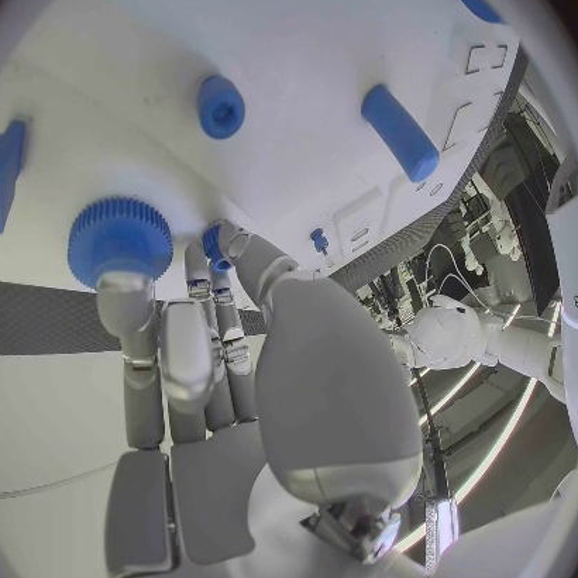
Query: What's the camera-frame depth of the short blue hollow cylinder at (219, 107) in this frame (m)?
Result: about 0.043 m
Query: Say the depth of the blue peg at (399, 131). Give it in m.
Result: about 0.064 m
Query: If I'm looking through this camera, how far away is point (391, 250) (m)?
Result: about 0.420 m
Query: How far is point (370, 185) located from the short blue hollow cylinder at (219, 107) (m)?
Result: about 0.153 m
